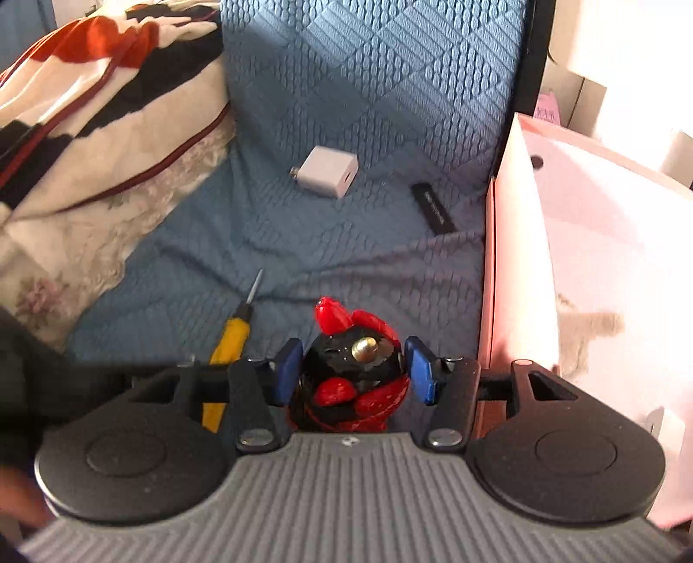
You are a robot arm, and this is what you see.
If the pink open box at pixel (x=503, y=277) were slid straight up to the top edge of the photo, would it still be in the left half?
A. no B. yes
A. no
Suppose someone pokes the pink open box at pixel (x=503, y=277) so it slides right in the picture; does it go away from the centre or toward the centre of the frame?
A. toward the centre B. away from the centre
B. away from the centre
